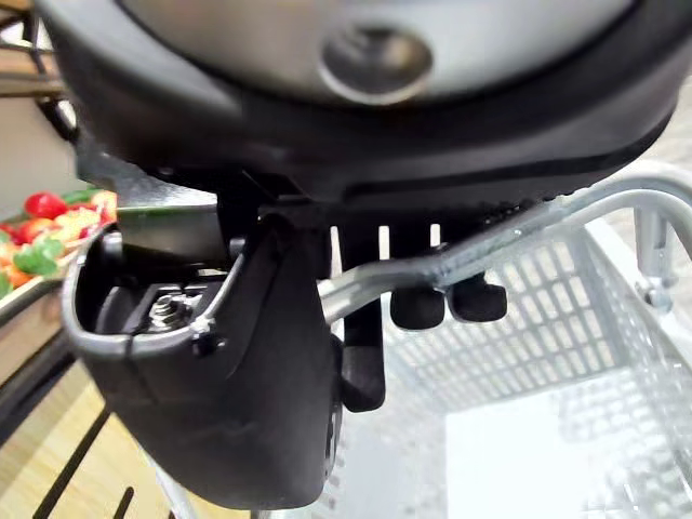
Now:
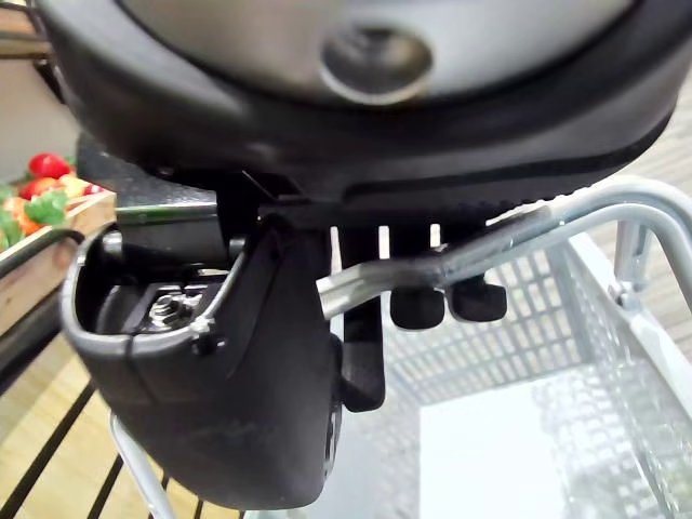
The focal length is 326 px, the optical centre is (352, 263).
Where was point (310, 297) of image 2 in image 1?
on the gripper
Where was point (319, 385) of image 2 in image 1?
on the gripper
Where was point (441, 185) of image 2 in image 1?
on the gripper
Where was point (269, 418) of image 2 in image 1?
on the gripper
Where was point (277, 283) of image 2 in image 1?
on the gripper
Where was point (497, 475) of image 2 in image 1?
out of view
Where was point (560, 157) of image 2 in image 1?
on the gripper
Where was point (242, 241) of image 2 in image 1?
on the gripper
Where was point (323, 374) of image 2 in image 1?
on the gripper
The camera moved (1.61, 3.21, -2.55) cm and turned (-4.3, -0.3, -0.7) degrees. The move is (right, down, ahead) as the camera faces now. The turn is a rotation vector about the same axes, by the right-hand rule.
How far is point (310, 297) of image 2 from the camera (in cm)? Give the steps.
In image 1: it moves with the camera, so can't triangulate
Depth by eye ≈ 7.6 cm
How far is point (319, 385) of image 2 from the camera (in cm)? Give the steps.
In image 1: it moves with the camera, so can't triangulate
Depth by eye ≈ 8.0 cm
